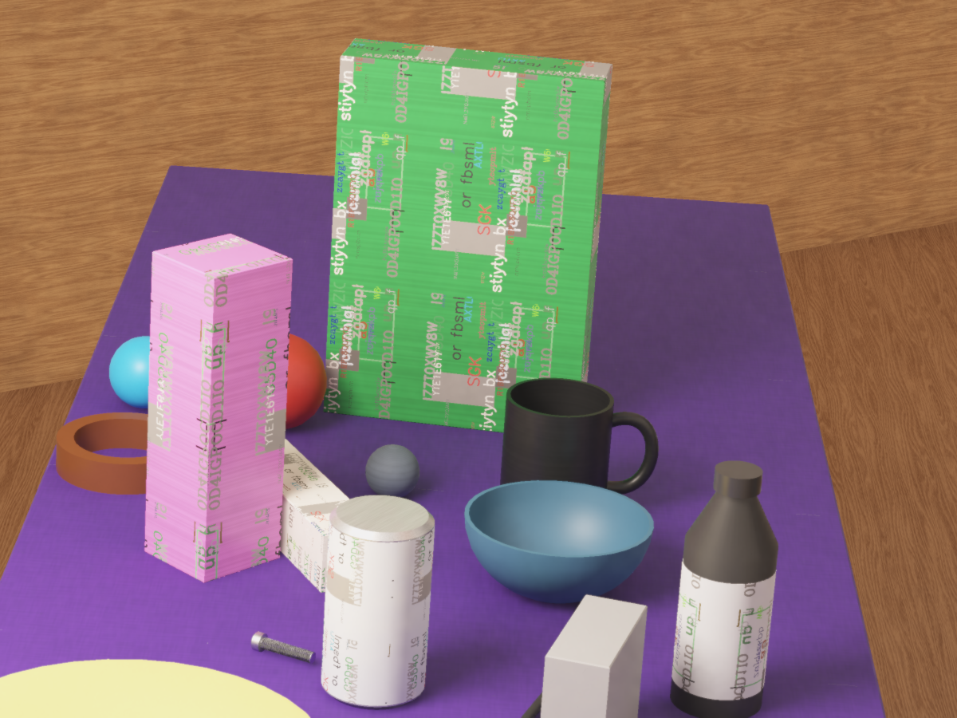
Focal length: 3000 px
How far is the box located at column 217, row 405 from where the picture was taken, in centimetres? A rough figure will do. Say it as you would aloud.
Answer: Two hundred centimetres
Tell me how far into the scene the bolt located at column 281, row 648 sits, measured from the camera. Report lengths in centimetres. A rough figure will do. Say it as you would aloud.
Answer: One hundred ninety-four centimetres
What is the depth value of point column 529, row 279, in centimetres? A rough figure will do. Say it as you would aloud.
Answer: Two hundred twenty-nine centimetres
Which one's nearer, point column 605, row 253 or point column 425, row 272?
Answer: Point column 425, row 272
